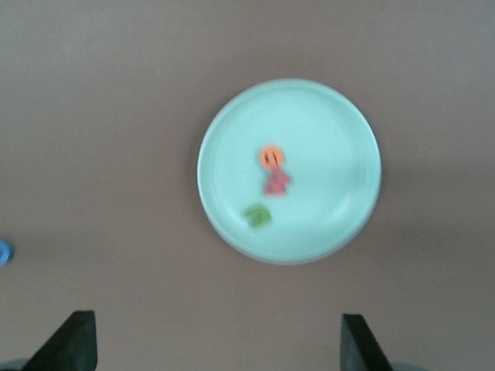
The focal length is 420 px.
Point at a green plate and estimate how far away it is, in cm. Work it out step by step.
Pixel: (333, 126)
Edges: (196, 171), (381, 171)
Apparent size = 381 − 196 = 185 px
True size ≈ 20.1 cm
Depth = focal length × true size / apparent size = 420 × 20.1 / 185 = 45.6 cm
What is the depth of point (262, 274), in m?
0.50
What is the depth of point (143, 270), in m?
0.49
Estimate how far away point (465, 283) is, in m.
0.51
